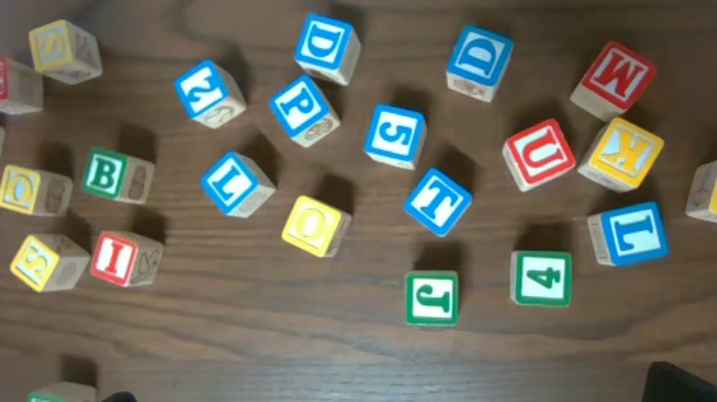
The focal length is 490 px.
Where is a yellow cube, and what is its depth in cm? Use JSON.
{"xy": [625, 151], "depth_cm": 27.1}
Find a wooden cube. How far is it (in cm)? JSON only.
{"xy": [67, 59], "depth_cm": 33.0}
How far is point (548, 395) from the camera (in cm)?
30.4
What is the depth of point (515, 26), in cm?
31.1
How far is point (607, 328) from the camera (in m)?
0.299
